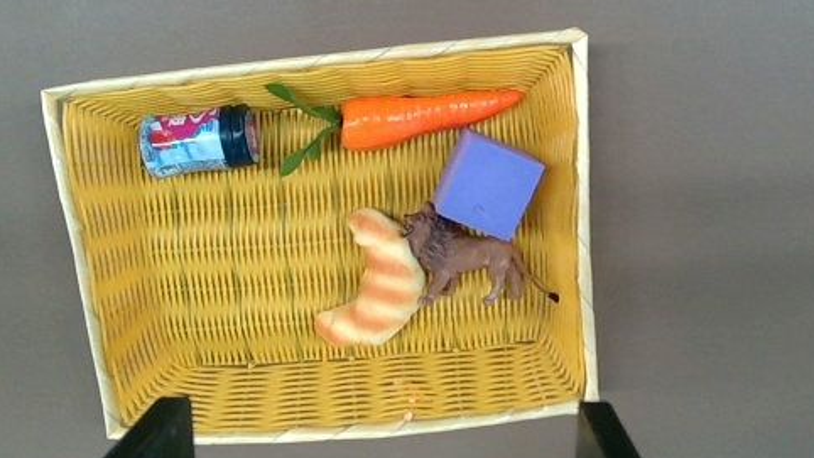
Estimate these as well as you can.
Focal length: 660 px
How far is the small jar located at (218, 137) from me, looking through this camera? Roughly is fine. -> 48 centimeters
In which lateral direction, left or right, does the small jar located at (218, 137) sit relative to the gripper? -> left
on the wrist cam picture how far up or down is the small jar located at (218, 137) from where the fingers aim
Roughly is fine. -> 5 centimeters up
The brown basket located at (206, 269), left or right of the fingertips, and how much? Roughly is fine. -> 18 centimeters to the left
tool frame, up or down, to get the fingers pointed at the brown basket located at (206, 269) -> down
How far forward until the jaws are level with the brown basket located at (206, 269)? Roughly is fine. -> 38 centimeters
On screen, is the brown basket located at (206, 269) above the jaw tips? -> yes
